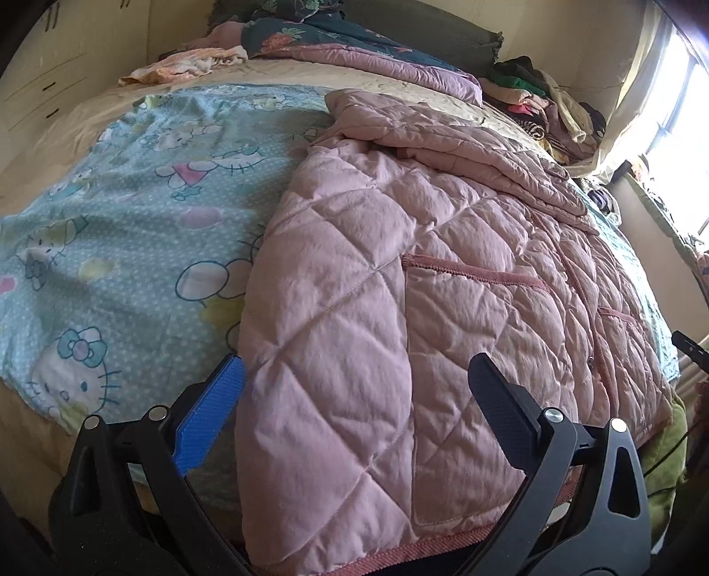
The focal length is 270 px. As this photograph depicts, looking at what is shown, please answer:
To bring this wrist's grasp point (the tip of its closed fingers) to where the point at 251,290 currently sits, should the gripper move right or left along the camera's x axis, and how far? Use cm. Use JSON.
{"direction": "left", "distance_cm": 5.5}

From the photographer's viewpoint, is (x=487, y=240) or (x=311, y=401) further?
(x=487, y=240)

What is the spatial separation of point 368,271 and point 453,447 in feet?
0.338

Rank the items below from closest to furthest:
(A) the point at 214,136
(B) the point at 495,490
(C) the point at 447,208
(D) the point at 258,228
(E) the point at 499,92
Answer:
(B) the point at 495,490
(D) the point at 258,228
(C) the point at 447,208
(A) the point at 214,136
(E) the point at 499,92

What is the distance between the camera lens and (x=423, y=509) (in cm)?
9.3

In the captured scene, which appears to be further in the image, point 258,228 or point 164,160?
point 164,160

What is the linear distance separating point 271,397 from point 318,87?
2.079 ft

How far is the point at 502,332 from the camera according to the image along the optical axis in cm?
14.5

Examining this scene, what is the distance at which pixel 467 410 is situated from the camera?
117mm

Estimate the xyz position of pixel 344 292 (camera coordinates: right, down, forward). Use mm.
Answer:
(-5, 5, 138)

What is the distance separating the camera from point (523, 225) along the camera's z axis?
25.7 centimetres

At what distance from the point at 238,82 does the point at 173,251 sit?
64.3 centimetres

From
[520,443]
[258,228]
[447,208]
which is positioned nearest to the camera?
[520,443]

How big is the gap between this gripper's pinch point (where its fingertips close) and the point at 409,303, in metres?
0.042

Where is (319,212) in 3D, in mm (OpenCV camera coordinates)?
(-22, -45, 172)

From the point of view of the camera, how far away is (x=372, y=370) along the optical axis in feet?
0.391

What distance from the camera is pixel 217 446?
10.3cm

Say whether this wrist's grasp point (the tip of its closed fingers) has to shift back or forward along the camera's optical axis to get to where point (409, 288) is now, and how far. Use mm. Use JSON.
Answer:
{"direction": "forward", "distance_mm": 23}

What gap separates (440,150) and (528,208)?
0.149 m

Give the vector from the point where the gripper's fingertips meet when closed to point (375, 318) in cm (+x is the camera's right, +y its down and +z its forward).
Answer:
(1.1, -1.7, 0.4)

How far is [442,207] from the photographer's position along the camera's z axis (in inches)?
8.49

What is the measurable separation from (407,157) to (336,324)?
0.788ft

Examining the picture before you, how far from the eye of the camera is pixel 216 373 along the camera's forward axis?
0.086 m

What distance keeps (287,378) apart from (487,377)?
8.0cm

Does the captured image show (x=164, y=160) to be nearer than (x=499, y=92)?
Yes

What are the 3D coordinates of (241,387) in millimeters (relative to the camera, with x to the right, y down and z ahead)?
(-47, 43, 100)

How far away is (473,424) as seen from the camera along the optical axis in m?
0.113
